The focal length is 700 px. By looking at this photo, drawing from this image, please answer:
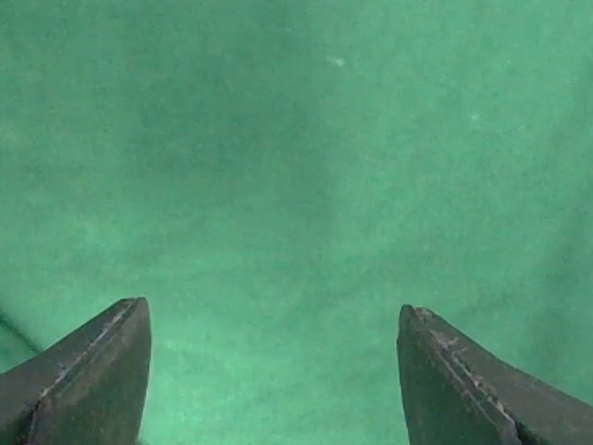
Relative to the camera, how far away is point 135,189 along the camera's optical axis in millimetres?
184

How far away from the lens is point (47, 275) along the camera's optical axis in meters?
0.186

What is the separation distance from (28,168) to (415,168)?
10.4 cm

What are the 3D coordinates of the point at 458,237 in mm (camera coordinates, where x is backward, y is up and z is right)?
(-209, -5, 48)

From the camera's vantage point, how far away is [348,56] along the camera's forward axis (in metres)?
0.184

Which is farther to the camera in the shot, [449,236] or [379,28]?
[449,236]

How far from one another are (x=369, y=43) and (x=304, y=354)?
9.4 cm

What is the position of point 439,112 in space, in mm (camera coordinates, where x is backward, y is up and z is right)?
(-193, 30, 39)

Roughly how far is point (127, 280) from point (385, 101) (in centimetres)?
8.6

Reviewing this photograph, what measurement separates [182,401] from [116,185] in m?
0.070

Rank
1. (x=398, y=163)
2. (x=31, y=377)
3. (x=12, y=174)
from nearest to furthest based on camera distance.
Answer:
(x=31, y=377) < (x=12, y=174) < (x=398, y=163)

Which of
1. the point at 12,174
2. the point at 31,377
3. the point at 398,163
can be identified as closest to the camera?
the point at 31,377

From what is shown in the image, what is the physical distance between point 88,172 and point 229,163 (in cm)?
3.7

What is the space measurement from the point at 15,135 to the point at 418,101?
0.105 metres

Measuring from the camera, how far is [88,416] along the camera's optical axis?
0.101 m

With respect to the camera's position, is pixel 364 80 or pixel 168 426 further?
pixel 168 426

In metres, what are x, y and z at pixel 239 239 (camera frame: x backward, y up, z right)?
(-0.196, -0.005, -0.016)

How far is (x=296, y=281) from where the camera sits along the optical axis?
20.5cm

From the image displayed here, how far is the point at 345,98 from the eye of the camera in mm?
189

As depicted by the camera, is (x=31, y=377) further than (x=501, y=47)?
No

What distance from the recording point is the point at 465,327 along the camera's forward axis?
8.86 inches

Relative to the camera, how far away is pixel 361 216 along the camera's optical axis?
20.2 cm

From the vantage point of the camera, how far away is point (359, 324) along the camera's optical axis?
215 millimetres
